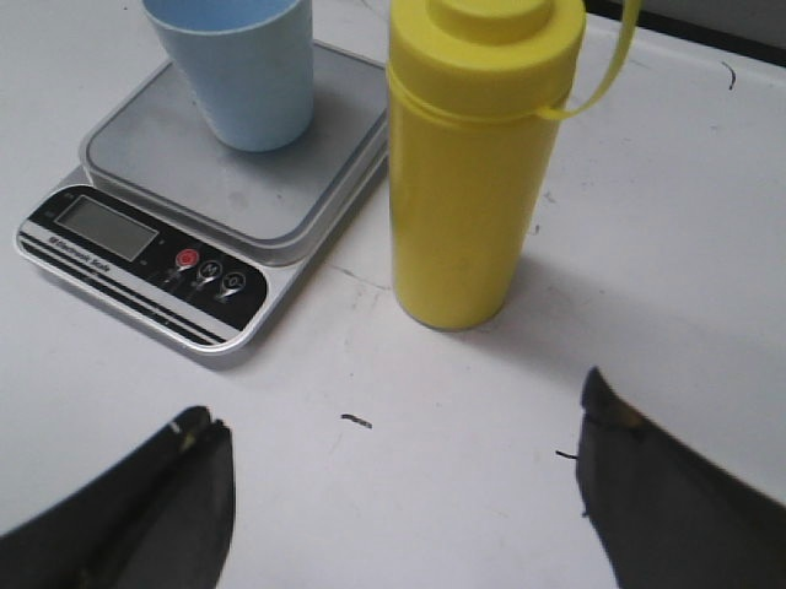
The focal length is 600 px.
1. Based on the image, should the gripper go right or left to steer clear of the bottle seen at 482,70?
left
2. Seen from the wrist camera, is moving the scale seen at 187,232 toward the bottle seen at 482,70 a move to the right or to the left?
right
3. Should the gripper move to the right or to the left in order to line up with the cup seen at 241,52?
left
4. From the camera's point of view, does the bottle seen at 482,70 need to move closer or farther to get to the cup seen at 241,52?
farther
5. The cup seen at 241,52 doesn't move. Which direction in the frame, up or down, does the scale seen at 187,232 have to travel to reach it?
up
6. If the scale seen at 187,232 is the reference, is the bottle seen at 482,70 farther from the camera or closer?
closer
